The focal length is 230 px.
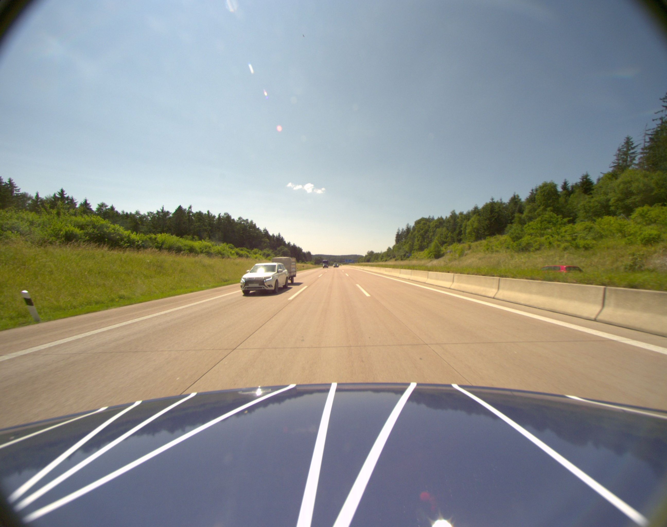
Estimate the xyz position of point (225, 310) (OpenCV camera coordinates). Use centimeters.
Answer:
(-411, 167, 876)

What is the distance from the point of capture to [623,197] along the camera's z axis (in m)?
38.1

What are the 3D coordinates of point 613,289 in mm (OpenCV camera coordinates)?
(6503, 534, 5475)

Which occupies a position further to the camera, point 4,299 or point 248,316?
point 4,299

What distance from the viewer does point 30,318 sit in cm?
863

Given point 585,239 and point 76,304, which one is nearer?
point 76,304

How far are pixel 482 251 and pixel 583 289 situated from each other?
60185 mm

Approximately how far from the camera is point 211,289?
16.6 metres

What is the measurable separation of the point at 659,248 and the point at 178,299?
145 feet

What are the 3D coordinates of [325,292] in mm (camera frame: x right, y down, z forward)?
(-544, 1484, 13309)

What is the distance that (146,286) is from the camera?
14725 millimetres

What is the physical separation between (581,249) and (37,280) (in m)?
53.4

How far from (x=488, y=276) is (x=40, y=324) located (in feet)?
53.4

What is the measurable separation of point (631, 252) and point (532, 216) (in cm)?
4069

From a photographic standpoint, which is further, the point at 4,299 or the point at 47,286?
the point at 47,286

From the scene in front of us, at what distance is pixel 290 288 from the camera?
1605 cm

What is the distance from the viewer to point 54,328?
6885mm

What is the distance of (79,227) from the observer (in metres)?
19.4

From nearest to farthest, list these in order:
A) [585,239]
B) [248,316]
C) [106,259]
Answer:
[248,316] < [106,259] < [585,239]

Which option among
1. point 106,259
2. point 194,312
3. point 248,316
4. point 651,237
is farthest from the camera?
point 651,237

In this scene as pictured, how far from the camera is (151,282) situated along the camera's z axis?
16342 mm

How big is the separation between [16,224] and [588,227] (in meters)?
65.1

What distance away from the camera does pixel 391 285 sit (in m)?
16.1
